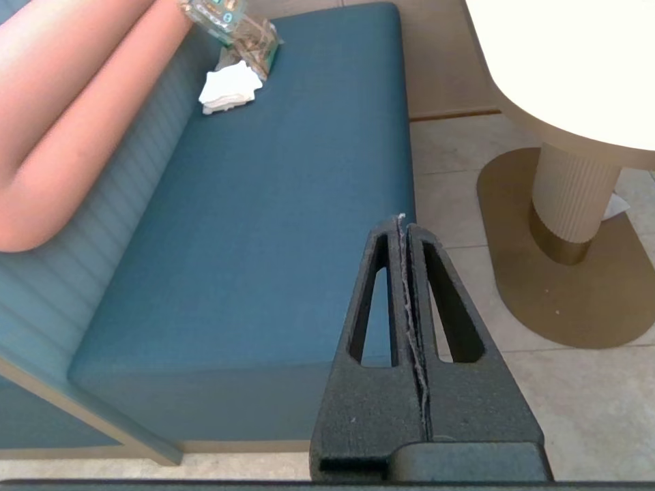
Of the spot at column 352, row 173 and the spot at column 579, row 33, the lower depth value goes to the spot at column 579, row 33.
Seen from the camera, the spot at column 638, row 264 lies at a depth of 106.6 cm.
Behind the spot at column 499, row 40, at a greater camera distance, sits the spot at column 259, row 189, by 38.4 cm.
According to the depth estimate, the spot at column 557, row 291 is 106.7 cm from the camera.
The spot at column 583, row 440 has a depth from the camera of 85.3 cm.
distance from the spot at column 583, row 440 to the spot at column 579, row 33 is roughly 77.7 cm
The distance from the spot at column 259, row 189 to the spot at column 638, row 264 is 95.0 cm.
